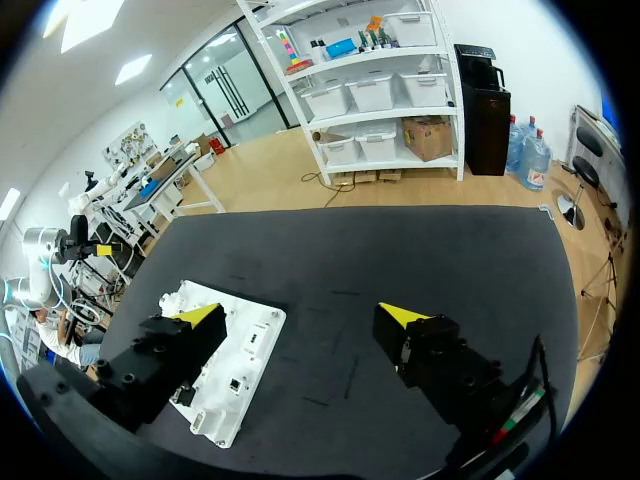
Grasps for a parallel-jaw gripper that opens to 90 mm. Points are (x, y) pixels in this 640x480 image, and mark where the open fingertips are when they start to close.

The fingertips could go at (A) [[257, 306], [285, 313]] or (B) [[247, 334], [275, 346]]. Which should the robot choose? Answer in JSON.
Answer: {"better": "B", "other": "misses"}

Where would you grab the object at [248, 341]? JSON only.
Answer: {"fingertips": [[244, 331], [280, 349]]}

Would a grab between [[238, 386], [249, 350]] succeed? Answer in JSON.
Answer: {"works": false, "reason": "finger_hits_object"}

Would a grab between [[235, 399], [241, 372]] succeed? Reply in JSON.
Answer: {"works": true}

